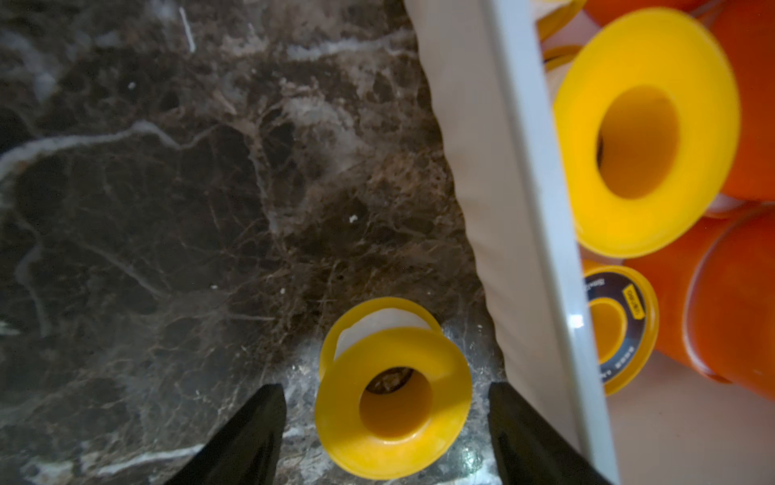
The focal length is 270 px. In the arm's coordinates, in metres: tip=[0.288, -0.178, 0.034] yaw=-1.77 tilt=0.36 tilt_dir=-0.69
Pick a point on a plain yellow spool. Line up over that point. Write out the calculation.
Plain yellow spool: pixel (383, 435)
Where the gripper would land: (375, 355)
Error right in the image ≈ 0.000 m
Error up in the image ≈ -0.016 m
Image right, in the arm's axes = (cos(yaw), sin(yaw)) = (cos(-1.77), sin(-1.77)) = (-0.198, -0.980)
Image up, in the arm's axes = (-sin(yaw), cos(yaw)) = (0.980, -0.198)
Move = error right · image right + error up · image up = 0.000 · (-0.198, -0.980) + (-0.016) · (0.980, -0.198) = (-0.016, 0.003) m
New position = tip + move = (0.288, -0.178) + (-0.016, 0.003) = (0.272, -0.175) m
Distance to move = √((-0.016)² + 0.003²) = 0.016 m
Lined up before moving (within 0.02 m)? 0.016 < 0.02, so yes
